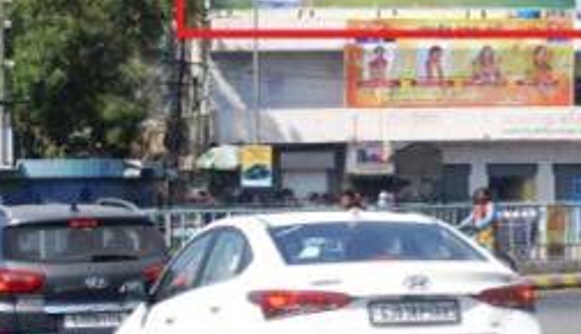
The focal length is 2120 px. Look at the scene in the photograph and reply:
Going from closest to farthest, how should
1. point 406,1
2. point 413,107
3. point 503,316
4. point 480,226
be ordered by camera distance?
point 503,316 → point 480,226 → point 406,1 → point 413,107

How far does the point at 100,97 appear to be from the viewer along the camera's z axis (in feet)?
214

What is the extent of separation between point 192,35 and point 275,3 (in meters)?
5.80

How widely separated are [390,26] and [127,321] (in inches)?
2049

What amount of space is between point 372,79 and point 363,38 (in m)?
2.17

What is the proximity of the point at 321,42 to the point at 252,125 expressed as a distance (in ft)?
12.5

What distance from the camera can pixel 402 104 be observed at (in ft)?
244

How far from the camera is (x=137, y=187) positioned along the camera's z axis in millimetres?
47658

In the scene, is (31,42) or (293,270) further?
(31,42)

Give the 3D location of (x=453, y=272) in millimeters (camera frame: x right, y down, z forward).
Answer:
(971, 635, 12684)

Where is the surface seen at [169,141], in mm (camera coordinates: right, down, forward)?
(-4056, -851, 71983)

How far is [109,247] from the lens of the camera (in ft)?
58.5

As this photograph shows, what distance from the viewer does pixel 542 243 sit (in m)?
40.6

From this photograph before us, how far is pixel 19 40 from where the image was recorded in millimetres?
63695

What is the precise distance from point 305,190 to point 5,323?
2300 inches

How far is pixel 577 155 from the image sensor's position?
254 feet

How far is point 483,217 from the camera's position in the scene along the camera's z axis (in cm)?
3305

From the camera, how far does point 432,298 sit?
12623 millimetres

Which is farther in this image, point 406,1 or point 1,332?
point 406,1

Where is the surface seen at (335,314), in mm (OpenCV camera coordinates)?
(264, 870, 12534)

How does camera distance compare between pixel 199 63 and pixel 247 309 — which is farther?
pixel 199 63

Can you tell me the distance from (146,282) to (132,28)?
161 feet

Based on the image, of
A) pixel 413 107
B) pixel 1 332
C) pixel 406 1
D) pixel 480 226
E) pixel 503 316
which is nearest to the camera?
pixel 503 316
